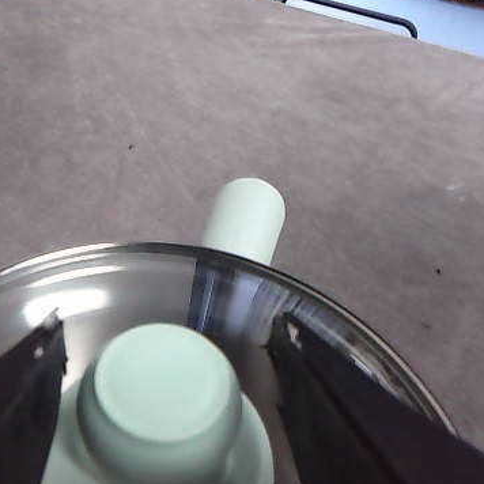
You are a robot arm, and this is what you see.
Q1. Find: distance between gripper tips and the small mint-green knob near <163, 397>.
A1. Around 1.4 cm to the small mint-green knob near <163, 397>.

